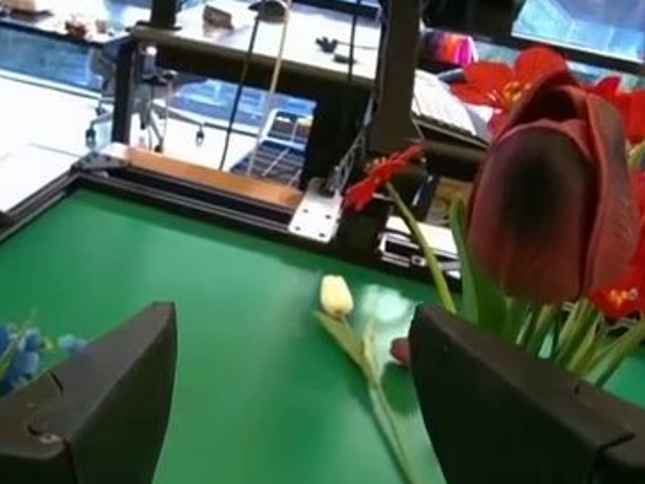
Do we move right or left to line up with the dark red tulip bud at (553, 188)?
Right
